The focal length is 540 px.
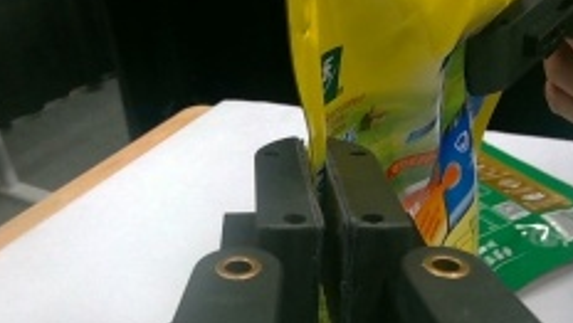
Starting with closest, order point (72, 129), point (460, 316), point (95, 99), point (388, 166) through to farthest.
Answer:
point (460, 316), point (388, 166), point (72, 129), point (95, 99)

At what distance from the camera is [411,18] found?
0.355ft

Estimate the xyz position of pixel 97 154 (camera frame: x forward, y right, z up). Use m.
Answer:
(2.041, -0.725, 0.027)

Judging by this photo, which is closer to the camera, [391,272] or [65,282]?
[391,272]

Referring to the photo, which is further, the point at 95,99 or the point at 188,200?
the point at 95,99

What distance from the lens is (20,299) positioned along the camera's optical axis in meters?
0.391

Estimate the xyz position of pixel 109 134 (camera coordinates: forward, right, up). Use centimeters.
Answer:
(221.9, -73.4, 11.1)

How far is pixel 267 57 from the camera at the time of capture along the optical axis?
55.22 inches

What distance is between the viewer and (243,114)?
0.660 meters

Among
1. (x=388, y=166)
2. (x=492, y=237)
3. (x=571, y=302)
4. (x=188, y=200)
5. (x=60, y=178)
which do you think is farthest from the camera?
(x=60, y=178)

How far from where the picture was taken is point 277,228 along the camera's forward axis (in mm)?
84

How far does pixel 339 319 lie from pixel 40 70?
2.559 metres

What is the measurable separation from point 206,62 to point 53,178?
0.820m

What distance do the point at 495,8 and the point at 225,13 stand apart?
1.308 metres

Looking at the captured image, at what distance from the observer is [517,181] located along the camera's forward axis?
1.470 ft

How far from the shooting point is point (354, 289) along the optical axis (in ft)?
0.271

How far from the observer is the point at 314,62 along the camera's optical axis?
0.333 ft

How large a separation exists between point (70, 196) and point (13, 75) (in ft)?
6.565

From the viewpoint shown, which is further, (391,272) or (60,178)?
(60,178)

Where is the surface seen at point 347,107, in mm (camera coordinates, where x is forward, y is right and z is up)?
(118, 13, 12)

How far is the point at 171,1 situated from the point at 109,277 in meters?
1.128

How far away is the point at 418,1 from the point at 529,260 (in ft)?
1.033

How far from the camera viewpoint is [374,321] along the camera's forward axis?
0.277 ft
